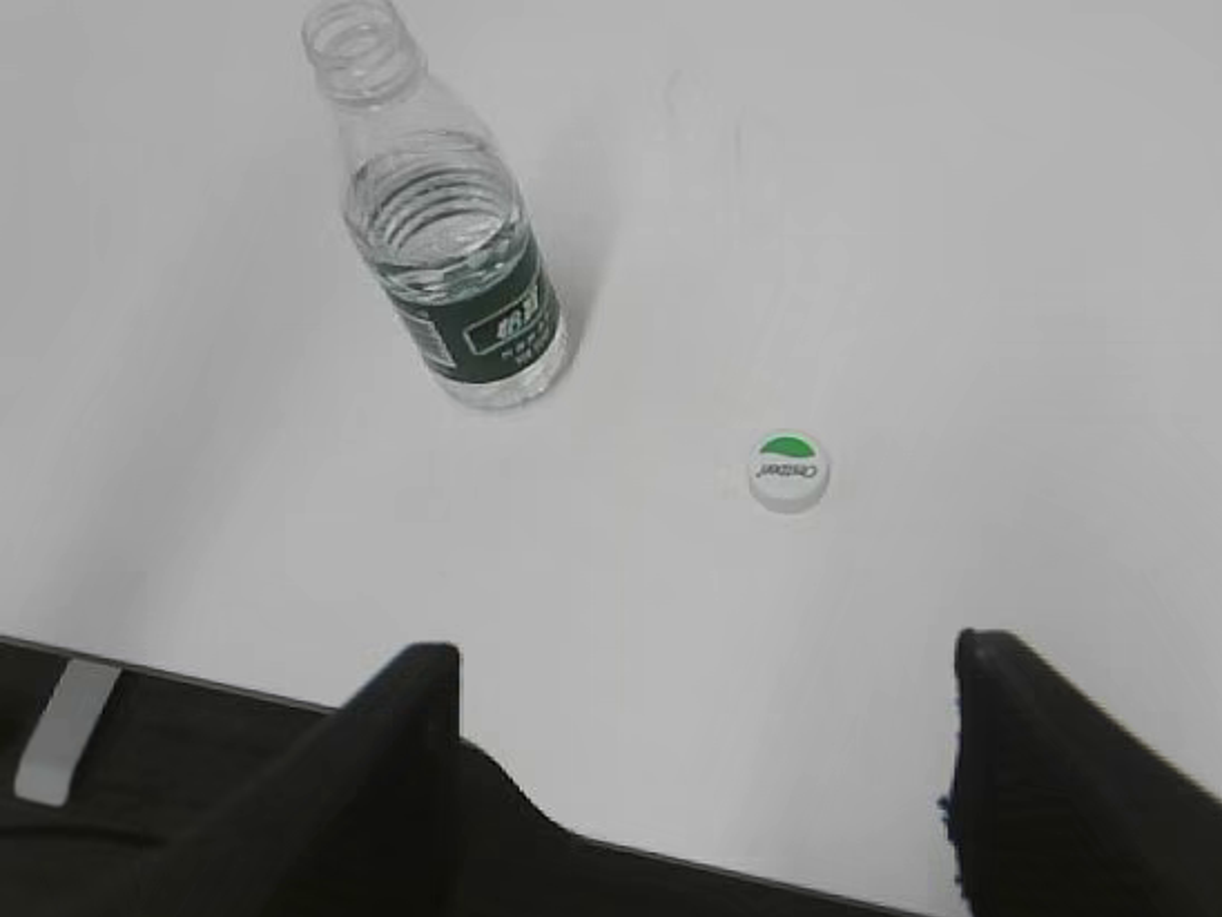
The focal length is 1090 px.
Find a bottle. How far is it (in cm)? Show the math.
Location: (433, 206)
Endpoints: (352, 238), (502, 163)
Apparent span = √((502 - 352)² + (238 - 163)²) = 168 px
True span ≈ 5.5 cm
Distance = focal length × true span / apparent span = 1090 × 5.5 / 168 = 35.7 cm
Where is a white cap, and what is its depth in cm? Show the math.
Location: (790, 469)
Endpoints: (789, 431), (789, 512)
Apparent span = 512 - 431 = 81 px
True span ≈ 3.2 cm
Distance = focal length × true span / apparent span = 1090 × 3.2 / 81 = 43.1 cm
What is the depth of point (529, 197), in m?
0.506
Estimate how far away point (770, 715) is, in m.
0.391
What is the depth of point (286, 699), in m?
0.406
